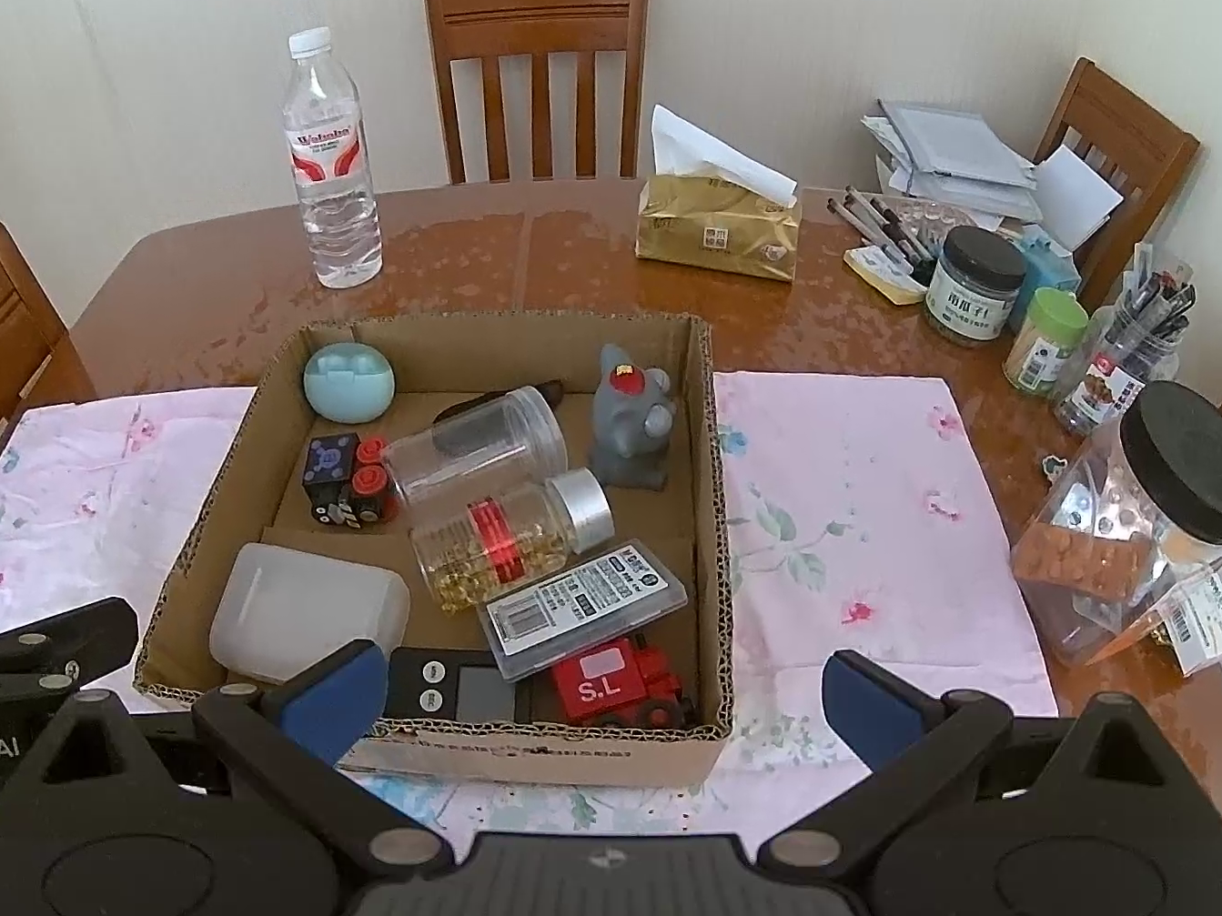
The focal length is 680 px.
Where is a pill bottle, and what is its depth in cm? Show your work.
Pixel: (510, 541)
Opposite edges: (423, 576), (605, 497)
Apparent size = sqrt((605 - 423)**2 + (576 - 497)**2) = 198 px
True size ~ 9.1 cm
Distance from the camera = focal length * true size / apparent size = 680 * 9.1 / 198 = 31.3 cm
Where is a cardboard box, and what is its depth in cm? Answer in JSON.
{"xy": [714, 453], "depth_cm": 31.4}
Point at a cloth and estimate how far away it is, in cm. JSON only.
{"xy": [858, 508], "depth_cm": 38.6}
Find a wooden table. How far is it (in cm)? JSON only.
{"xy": [576, 262], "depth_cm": 54.2}
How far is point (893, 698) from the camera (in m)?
0.101
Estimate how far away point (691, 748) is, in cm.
23.5
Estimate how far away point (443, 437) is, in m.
0.335
